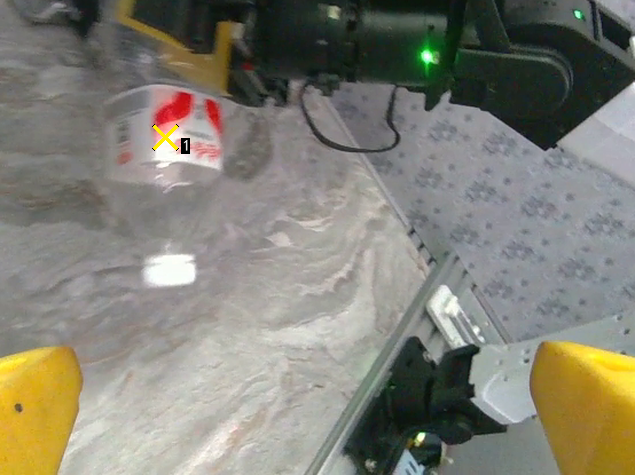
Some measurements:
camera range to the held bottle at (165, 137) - 10.7 inches.
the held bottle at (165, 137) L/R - Left.
